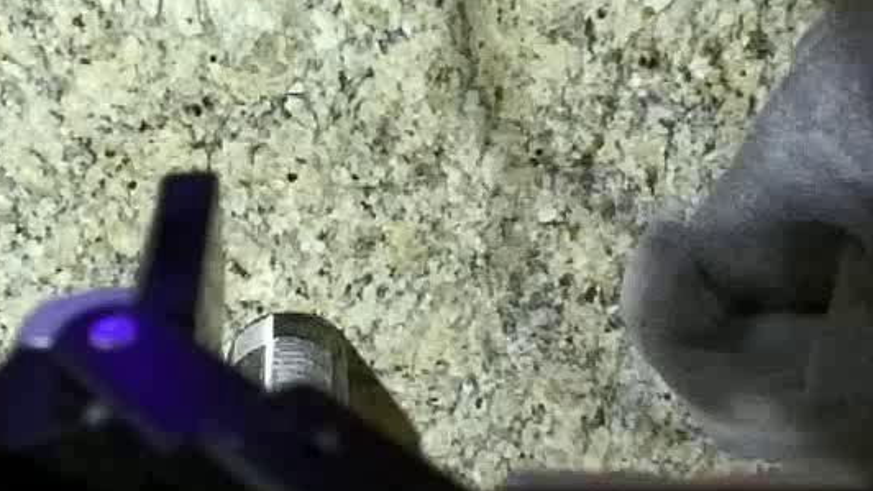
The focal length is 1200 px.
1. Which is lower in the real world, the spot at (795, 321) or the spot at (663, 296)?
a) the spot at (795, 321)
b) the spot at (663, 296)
b) the spot at (663, 296)
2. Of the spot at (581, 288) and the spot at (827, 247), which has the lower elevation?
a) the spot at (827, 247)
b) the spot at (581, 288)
b) the spot at (581, 288)
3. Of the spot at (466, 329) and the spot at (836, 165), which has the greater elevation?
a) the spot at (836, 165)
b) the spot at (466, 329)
a) the spot at (836, 165)
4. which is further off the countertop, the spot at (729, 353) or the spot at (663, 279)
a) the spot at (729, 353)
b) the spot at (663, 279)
a) the spot at (729, 353)
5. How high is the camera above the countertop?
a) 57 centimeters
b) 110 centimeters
a) 57 centimeters
